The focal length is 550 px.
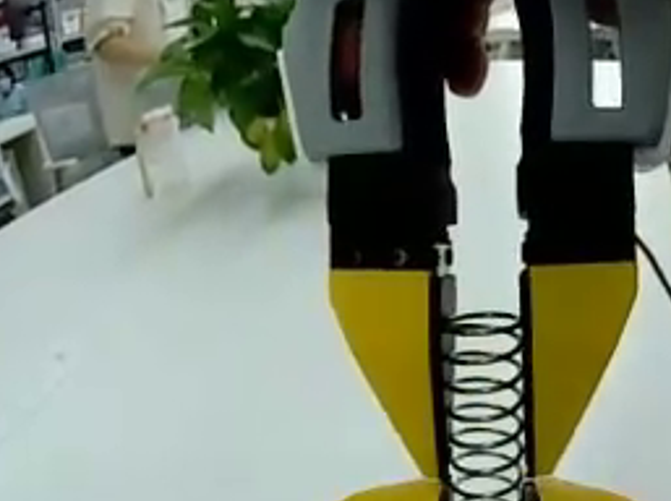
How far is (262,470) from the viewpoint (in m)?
0.365

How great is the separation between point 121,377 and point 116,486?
0.142 metres

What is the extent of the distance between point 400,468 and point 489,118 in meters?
0.890

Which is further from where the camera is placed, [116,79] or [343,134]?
[116,79]

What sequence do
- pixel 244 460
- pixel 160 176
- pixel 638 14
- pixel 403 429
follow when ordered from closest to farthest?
pixel 638 14
pixel 403 429
pixel 244 460
pixel 160 176

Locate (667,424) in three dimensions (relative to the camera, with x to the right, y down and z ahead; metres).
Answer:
(0.216, 0.123, 0.310)

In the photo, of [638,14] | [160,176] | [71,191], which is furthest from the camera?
[71,191]

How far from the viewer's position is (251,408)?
426mm

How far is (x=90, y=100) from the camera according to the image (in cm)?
252.8

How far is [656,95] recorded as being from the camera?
8.6 cm

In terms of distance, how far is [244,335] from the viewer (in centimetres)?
52.3

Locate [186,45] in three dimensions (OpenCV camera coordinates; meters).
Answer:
(-0.226, -0.280, 0.730)

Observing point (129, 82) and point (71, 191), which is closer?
point (71, 191)

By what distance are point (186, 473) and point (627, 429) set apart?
12.30 inches

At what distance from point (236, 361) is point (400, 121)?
417 millimetres

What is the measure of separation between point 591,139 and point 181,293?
1.905 feet

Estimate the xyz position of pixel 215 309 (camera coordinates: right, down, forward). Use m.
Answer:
(-0.130, 0.062, 0.578)

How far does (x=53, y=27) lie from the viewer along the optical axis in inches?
147.56

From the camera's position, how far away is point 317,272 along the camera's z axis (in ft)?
1.987

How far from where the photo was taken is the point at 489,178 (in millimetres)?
764

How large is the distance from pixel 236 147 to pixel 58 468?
2.924 feet

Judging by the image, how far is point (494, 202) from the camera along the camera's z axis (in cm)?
68.7

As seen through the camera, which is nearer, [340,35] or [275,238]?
[340,35]
